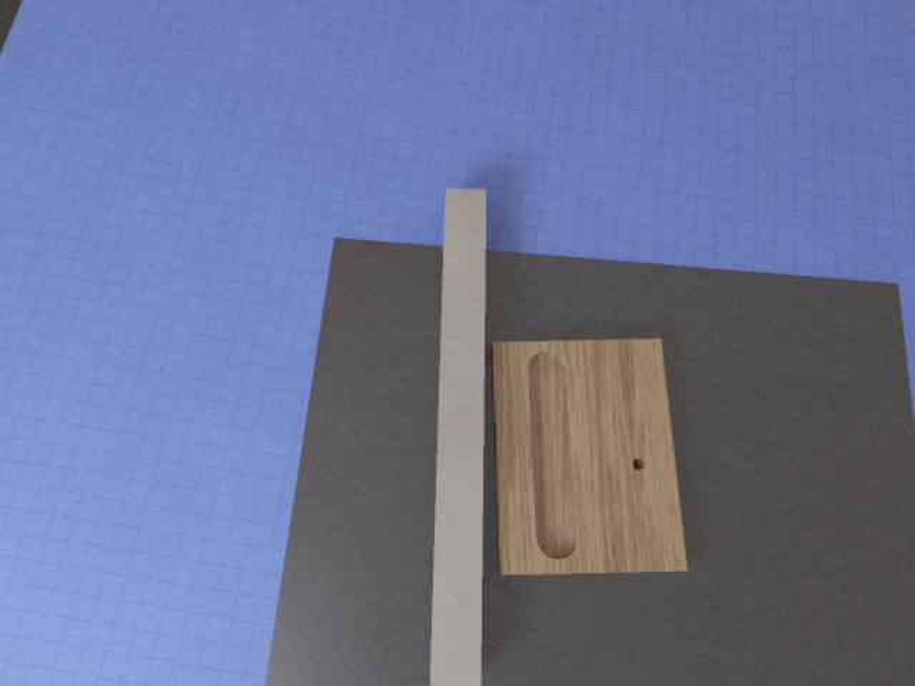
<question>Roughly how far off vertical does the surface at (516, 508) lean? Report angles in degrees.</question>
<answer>90°</answer>
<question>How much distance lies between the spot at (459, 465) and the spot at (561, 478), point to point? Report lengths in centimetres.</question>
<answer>5.8 centimetres</answer>
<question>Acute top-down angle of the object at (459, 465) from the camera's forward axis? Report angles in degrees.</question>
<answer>2°</answer>
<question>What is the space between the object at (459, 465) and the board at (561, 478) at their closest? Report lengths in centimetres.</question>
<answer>0.4 centimetres</answer>
